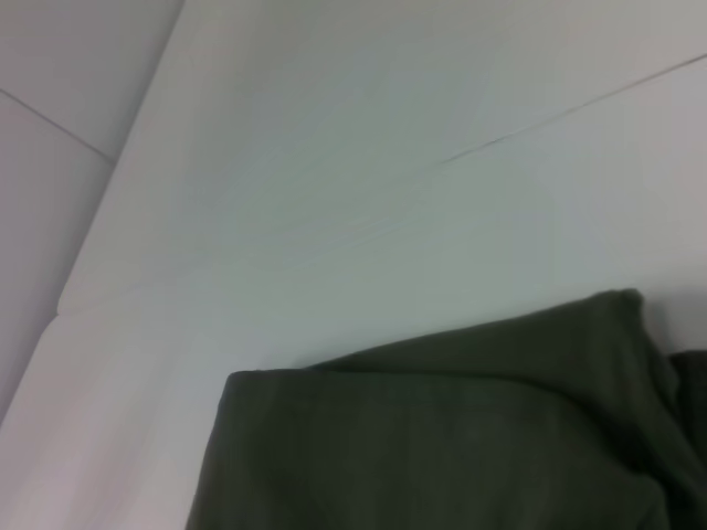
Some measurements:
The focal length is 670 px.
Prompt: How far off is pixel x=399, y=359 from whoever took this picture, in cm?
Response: 30.1 cm, roughly.

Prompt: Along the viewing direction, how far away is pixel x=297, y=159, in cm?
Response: Estimated at 51.8 cm.

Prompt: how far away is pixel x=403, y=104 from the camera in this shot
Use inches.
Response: It's about 17.6 in away.

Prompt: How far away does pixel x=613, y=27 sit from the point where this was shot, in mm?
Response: Close to 343 mm.

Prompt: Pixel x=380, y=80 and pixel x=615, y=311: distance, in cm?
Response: Close to 30.3 cm.

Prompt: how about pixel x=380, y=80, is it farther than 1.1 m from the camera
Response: no

